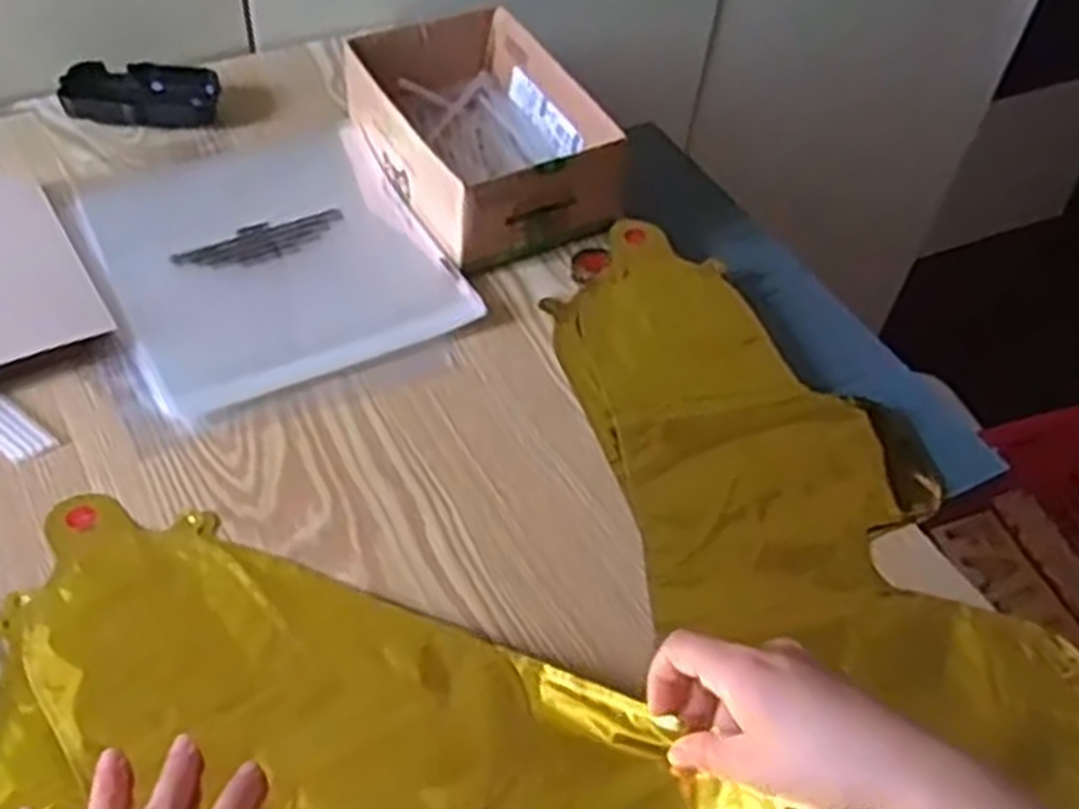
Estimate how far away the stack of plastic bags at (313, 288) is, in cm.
66.6
